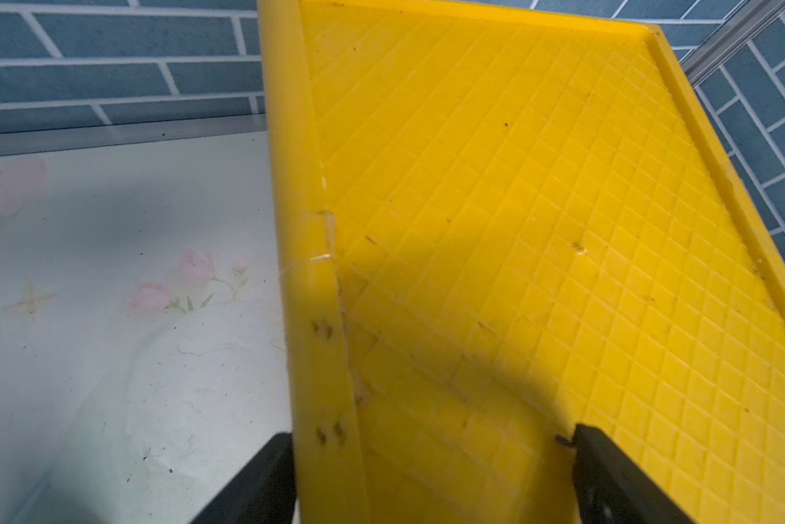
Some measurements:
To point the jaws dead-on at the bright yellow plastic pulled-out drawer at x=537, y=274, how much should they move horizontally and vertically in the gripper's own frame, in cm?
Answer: 3.2 to the right and 2.6 up
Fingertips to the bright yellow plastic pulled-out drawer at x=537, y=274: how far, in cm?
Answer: 5.2
